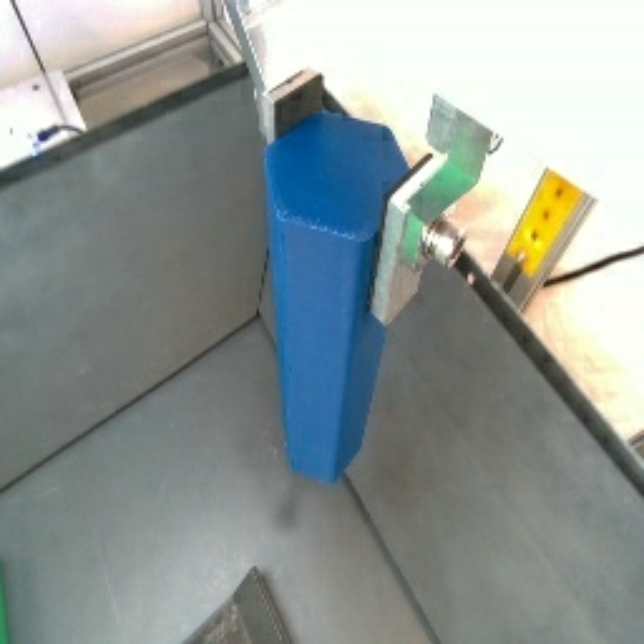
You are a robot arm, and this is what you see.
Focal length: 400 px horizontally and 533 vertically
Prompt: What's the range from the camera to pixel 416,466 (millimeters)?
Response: It's about 390 mm away.

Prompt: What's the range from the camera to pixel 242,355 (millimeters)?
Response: It's about 502 mm away.

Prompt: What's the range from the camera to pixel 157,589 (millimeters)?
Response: It's about 393 mm away.

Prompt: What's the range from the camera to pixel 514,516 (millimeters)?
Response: It's about 340 mm away.

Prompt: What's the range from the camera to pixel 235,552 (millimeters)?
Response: It's about 409 mm away.

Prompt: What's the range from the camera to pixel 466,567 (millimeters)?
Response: It's about 360 mm away.

